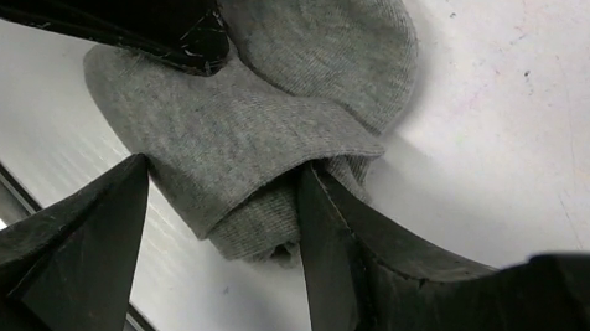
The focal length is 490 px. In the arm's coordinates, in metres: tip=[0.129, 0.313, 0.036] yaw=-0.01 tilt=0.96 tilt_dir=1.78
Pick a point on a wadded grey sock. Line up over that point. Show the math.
Wadded grey sock: at (316, 17)
Going straight down, the gripper lands at: (219, 169)
Gap right in the picture ≈ 0.027 m
Gap up in the picture ≈ 0.048 m
Picture right, in the arm's axes = (cos(yaw), sin(yaw)) = (cos(-0.01), sin(-0.01)) = (1.000, -0.010)
Picture up, in the arm's axes = (-sin(yaw), cos(yaw)) = (0.010, 1.000)
Move = gap right * picture right + gap up * picture up = 0.027 * (1.000, -0.010) + 0.048 * (0.010, 1.000) = (0.027, 0.048) m
New position = tip + move = (0.129, 0.313) + (0.027, 0.048) = (0.156, 0.361) m
Length of the move = sqrt(0.027^2 + 0.048^2) = 0.055 m
Already lined up (within 0.02 m)? 0.055 >= 0.02, so no
